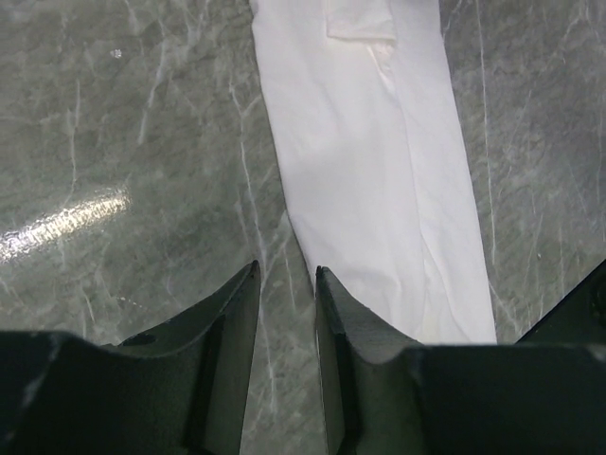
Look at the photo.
Depth check: is the spot at pixel (209, 136) in front of the shirt located at (379, 171) from the camera's point of view?
=> yep
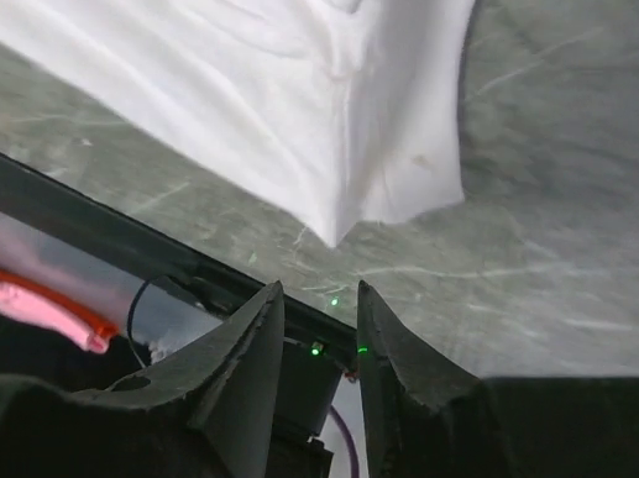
Depth check: is the spot at pixel (385, 104) in front of the spot at pixel (249, 287) from the camera's point of view?
=> yep
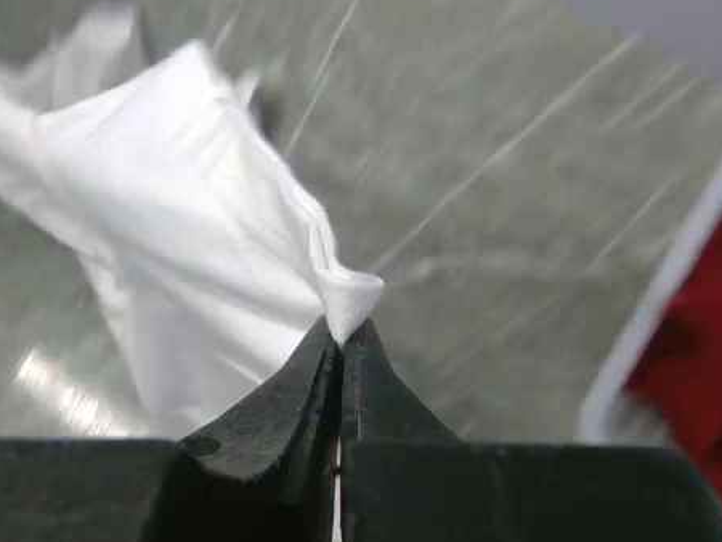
Depth check: is the spot at pixel (698, 316) in front of the spot at pixel (419, 98) from the camera's point of view?
=> yep
